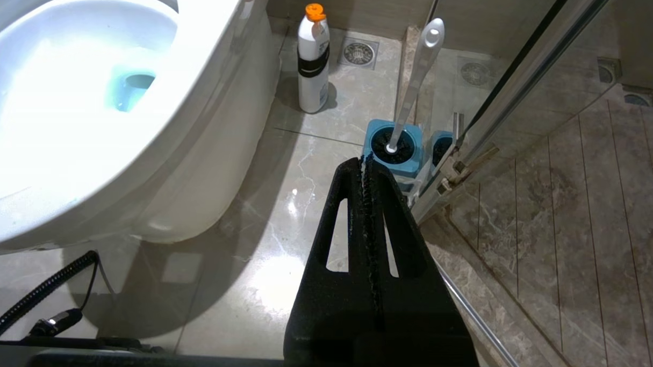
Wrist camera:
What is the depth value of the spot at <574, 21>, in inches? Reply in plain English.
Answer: The depth of the spot at <574, 21> is 9.3 inches.
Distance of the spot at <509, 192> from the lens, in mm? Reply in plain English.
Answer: Relative to the camera, the spot at <509, 192> sits at a depth of 777 millimeters.
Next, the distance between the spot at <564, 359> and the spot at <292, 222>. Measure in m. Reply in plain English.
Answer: The real-world distance between the spot at <564, 359> and the spot at <292, 222> is approximately 0.588 meters.
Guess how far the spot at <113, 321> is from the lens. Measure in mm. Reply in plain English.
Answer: The spot at <113, 321> sits 646 millimeters from the camera.
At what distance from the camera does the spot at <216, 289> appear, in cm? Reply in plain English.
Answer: The spot at <216, 289> has a depth from the camera of 67.6 centimeters.
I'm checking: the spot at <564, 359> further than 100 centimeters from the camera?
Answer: No
